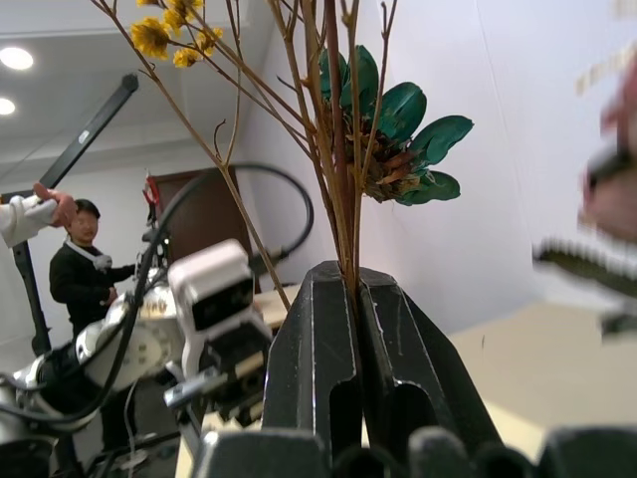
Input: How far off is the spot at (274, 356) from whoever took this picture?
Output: 66 millimetres.
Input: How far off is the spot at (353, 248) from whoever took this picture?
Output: 84 millimetres.
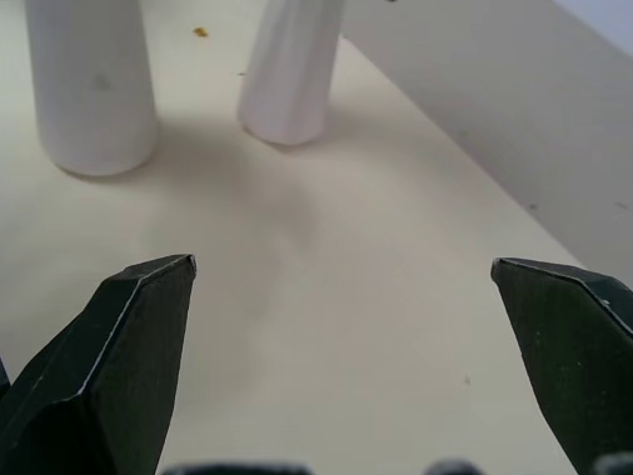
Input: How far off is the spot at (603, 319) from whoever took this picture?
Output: 71 millimetres.
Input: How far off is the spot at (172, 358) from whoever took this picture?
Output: 88 millimetres.
